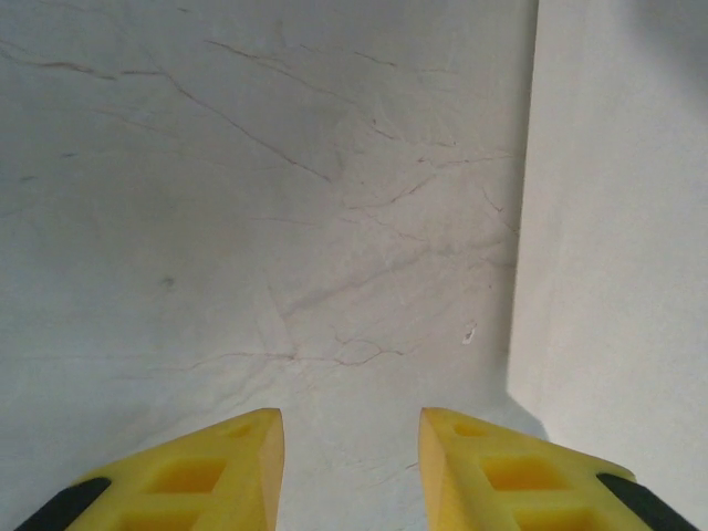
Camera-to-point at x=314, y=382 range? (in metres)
~0.173 m
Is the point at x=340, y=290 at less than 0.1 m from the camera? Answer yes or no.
no
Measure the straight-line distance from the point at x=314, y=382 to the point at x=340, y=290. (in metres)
~0.039 m
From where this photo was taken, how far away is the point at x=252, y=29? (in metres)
~0.126 m
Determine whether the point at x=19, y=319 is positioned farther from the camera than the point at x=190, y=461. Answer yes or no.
yes
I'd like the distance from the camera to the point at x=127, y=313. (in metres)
~0.133 m
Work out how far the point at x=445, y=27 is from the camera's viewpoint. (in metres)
~0.153 m
